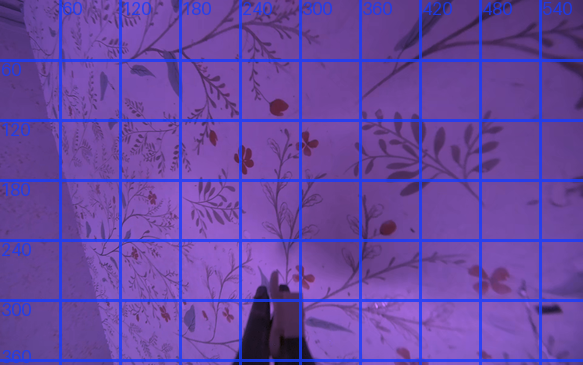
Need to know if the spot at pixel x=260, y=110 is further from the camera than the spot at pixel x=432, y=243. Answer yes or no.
yes
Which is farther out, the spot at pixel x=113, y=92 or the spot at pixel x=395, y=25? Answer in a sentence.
My answer is the spot at pixel x=113, y=92.
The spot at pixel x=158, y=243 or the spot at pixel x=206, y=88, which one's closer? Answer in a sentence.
I'd say the spot at pixel x=206, y=88.
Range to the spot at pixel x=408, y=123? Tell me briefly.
3.4 inches.
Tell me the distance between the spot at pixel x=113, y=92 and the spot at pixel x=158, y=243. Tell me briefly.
~6.2 inches
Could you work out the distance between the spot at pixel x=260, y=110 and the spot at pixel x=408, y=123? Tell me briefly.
Roughly 3.1 inches.
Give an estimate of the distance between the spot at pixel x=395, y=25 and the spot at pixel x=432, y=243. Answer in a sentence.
It's about 3.4 inches.
